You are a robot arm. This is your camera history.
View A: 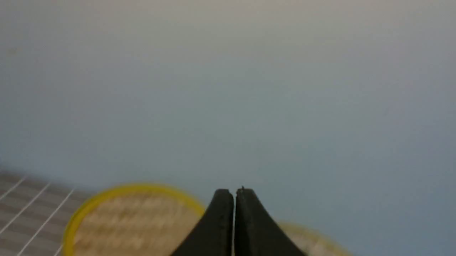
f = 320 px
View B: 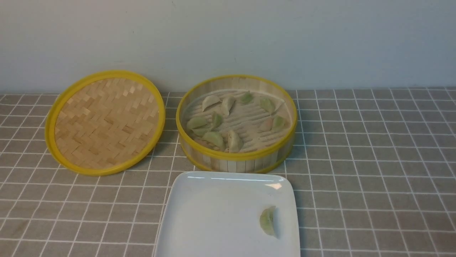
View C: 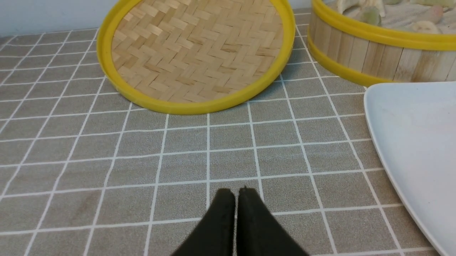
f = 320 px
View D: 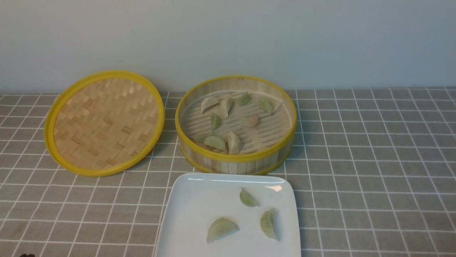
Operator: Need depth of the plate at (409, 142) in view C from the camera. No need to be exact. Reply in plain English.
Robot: The plate at (409, 142) in view C has a depth from the camera of 31cm.
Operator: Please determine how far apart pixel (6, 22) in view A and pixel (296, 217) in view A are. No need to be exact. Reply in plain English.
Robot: The real-world distance between pixel (6, 22) in view A and pixel (296, 217) in view A is approximately 54cm.
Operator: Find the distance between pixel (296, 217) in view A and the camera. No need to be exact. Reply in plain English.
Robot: The picture puts pixel (296, 217) in view A at a depth of 58cm.
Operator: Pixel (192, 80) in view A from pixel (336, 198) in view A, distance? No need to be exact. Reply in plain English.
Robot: Going straight from pixel (192, 80) in view A to pixel (336, 198) in view A covers 32cm.
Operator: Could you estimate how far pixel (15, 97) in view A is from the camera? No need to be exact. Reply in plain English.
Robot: The distance between the lens and pixel (15, 97) in view A is 49cm.
